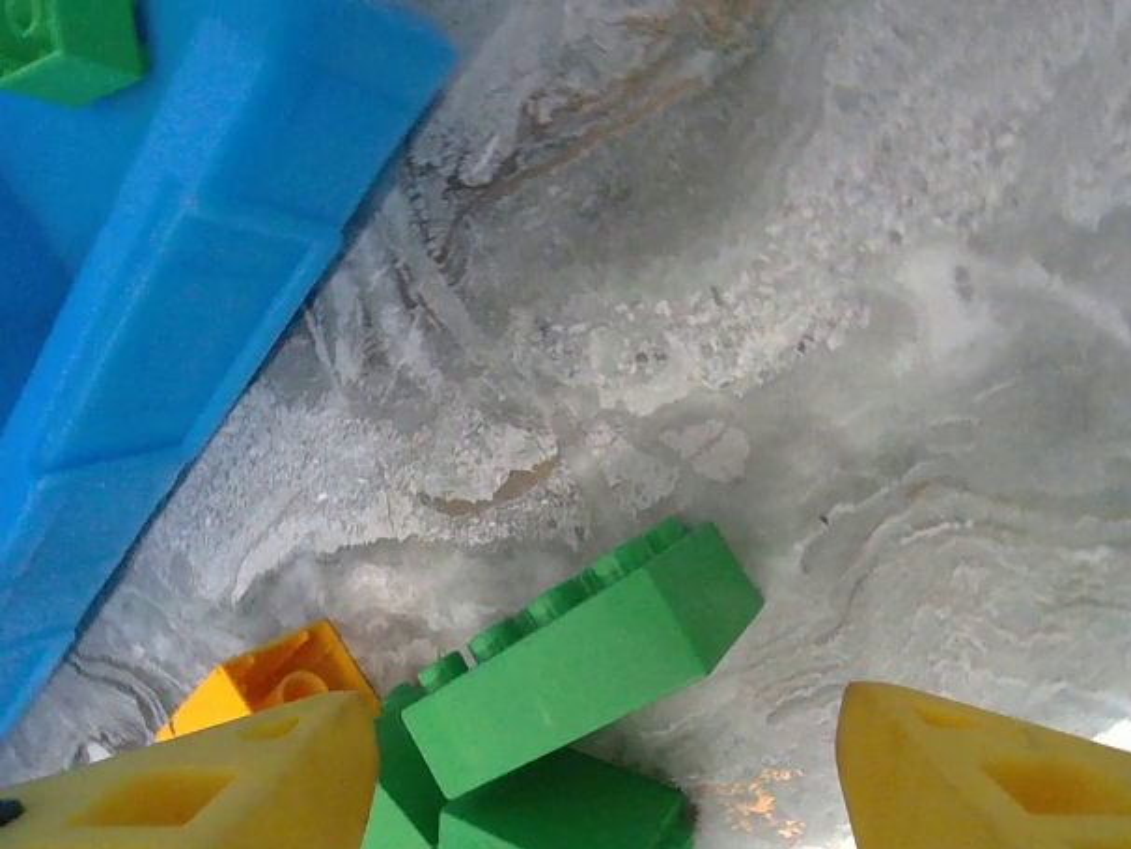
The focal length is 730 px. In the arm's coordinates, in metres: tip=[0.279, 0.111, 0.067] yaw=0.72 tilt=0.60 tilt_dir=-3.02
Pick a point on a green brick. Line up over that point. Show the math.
Green brick: pixel (644, 624)
Spot straight below the gripper: (670, 668)
Gap right in the picture ~ -0.005 m
Gap up in the picture ~ 0.007 m
Picture right, in the arm's axes = (cos(yaw), sin(yaw)) = (cos(0.72), sin(0.72)) = (0.752, 0.659)
Picture up, in the arm's axes = (-sin(yaw), cos(yaw)) = (-0.659, 0.752)
Move = gap right * picture right + gap up * picture up = -0.005 * (0.752, 0.659) + 0.007 * (-0.659, 0.752) = (-0.008, 0.002) m
New position = tip + move = (0.279, 0.111) + (-0.008, 0.002) = (0.271, 0.113) m
Length of the move = sqrt((-0.008)**2 + 0.002**2) = 0.008 m
Already lined up (within 0.02 m)? 0.008 < 0.02, so yes
